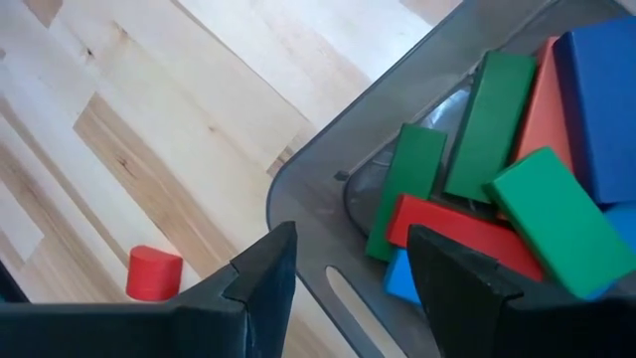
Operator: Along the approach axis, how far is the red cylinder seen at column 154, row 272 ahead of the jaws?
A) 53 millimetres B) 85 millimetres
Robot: B) 85 millimetres
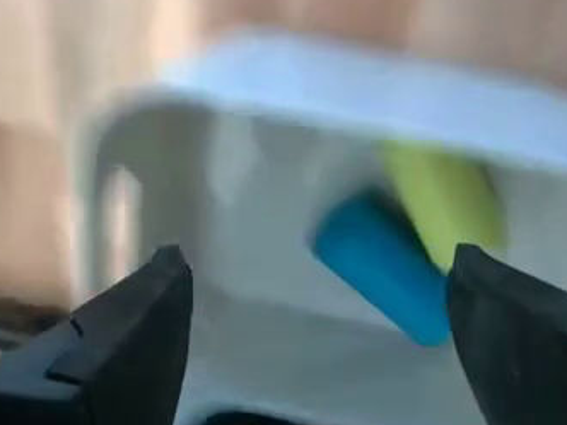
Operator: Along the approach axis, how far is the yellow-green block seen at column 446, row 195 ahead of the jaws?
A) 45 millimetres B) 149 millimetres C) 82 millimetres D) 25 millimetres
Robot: C) 82 millimetres
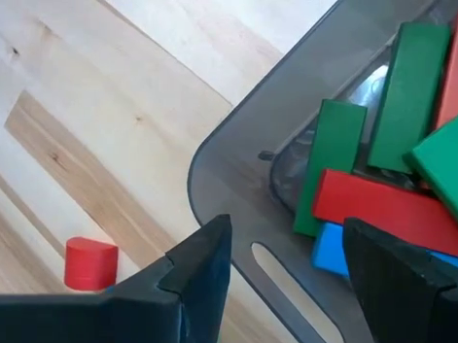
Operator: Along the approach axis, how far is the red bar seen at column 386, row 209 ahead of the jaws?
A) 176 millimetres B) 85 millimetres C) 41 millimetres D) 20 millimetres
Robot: C) 41 millimetres
